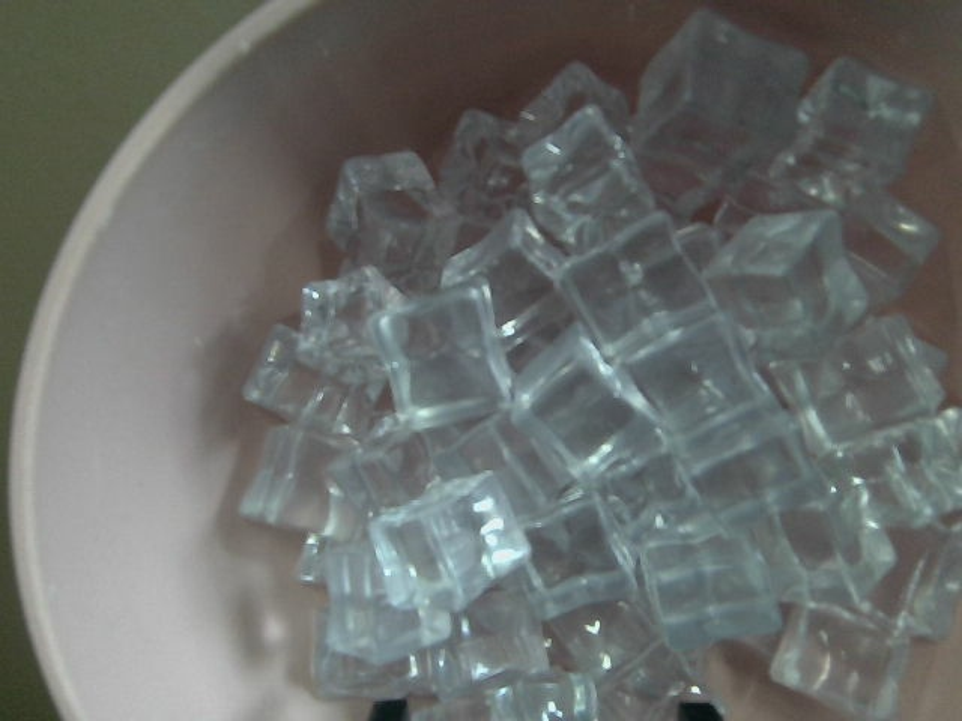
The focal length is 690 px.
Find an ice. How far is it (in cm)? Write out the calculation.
Location: (589, 191)
Endpoints: (550, 134), (615, 234)
Span in the image = sqrt((615 - 550)^2 + (234 - 134)^2) = 119 px
Actual span ≈ 2.3 cm
Depth = focal length * actual span / span in the image = 690 * 2.3 / 119 = 13.3 cm
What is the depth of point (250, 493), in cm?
16.5
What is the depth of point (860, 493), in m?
0.143
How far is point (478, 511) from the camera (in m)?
0.149
